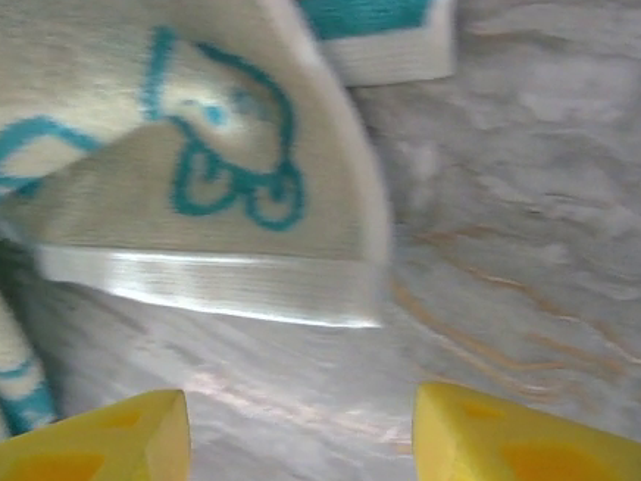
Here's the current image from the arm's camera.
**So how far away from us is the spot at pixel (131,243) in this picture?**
14.2 centimeters

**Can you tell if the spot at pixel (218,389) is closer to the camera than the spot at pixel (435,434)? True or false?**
false

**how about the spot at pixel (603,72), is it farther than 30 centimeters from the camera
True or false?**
false

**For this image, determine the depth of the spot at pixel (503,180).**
13.7 centimeters

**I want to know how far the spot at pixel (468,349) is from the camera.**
14.5 centimeters

